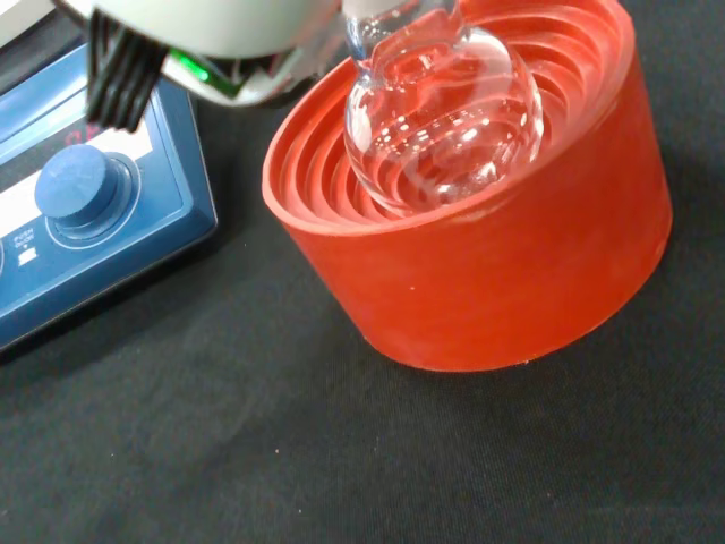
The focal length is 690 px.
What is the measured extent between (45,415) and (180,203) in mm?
85

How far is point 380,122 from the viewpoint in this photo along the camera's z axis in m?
0.17

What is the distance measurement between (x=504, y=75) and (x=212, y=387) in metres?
0.12

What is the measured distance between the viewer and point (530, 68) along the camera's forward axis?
7.14 inches

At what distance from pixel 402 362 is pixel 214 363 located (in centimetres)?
6.7

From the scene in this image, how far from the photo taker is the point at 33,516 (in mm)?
204

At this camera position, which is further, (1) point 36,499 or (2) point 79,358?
(2) point 79,358

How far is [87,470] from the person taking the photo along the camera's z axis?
207mm

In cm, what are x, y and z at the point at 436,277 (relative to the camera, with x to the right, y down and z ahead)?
(1.5, 0.1, 14.6)

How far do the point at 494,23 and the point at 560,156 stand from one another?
74 millimetres

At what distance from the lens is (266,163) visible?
18.0 centimetres

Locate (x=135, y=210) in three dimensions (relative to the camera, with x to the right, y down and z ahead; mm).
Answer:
(-83, -23, 250)

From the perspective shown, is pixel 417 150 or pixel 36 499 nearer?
pixel 417 150

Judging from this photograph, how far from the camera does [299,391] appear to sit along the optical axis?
19.0 cm

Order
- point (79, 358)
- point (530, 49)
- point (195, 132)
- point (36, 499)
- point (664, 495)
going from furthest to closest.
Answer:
point (195, 132) → point (79, 358) → point (36, 499) → point (530, 49) → point (664, 495)

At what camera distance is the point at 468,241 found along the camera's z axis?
0.14 meters

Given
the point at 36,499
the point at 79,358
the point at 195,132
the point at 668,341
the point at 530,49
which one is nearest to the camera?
the point at 668,341

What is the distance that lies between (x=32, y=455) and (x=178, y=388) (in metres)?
0.06

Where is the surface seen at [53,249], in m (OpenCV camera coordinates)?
(-0.114, -0.009, 0.256)

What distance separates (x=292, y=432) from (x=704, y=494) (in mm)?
97

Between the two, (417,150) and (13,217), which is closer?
(417,150)

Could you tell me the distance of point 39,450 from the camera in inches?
8.83

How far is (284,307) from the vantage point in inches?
8.63
